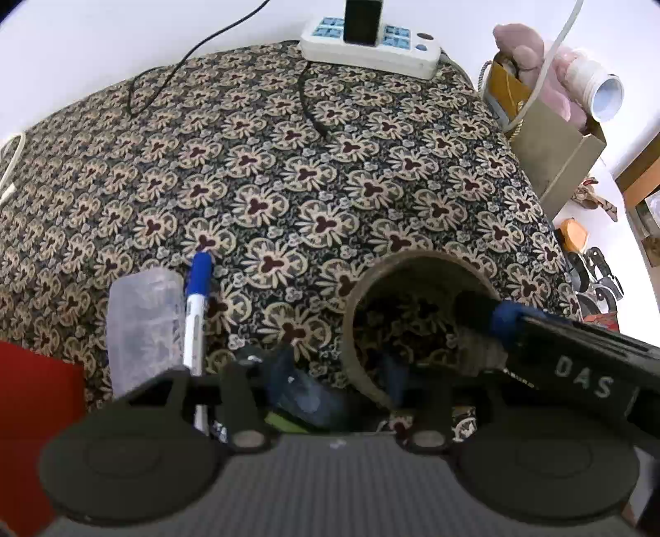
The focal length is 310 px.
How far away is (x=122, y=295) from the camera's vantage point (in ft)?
0.51

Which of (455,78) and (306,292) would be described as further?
(455,78)

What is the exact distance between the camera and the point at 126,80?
29.8cm

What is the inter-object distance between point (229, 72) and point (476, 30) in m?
0.37

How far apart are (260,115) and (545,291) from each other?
29.6cm

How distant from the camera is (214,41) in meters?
0.30

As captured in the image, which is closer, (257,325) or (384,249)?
(257,325)

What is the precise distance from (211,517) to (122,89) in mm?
483

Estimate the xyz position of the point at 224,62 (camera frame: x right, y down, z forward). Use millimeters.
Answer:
(-148, -270, 303)

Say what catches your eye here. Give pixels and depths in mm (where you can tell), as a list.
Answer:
- red box (33, 413)
- white power strip (367, 51): 275 mm
- clear plastic case (144, 322)
- blue-capped marker (196, 314): 164 mm

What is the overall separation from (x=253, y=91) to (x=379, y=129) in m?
0.14

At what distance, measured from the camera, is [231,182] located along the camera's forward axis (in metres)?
0.23

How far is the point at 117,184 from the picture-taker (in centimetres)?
22.3

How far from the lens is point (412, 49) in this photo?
27.5cm

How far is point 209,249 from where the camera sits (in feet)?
0.66

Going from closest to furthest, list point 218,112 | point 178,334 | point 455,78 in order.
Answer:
point 178,334, point 218,112, point 455,78

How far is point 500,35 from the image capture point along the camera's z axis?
243 mm

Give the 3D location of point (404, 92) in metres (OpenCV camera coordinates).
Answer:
(0.069, -0.196, 0.286)
